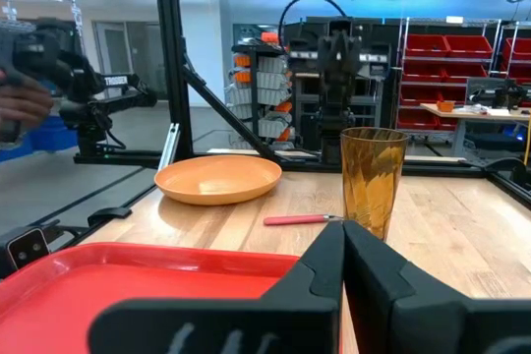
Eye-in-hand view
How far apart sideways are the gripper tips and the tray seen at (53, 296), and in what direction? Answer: Best guess: 28.0 cm to the left.
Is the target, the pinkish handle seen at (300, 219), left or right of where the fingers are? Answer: The answer is left.
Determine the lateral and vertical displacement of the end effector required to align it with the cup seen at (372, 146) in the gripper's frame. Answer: Aligning the claw with the cup seen at (372, 146) in the gripper's own frame takes 6.3 cm to the right and 4.0 cm down.
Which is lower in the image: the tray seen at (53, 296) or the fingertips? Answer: In the image, the tray seen at (53, 296) appears lower than the fingertips.
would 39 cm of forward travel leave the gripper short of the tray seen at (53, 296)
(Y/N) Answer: N
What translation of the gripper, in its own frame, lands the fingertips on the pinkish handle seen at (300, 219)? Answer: Move the gripper 2.6 cm to the left, 18.5 cm down and 35.6 cm forward.
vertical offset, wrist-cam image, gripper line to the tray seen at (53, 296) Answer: 17.7 cm down.
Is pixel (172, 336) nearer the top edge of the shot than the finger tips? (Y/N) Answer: N.
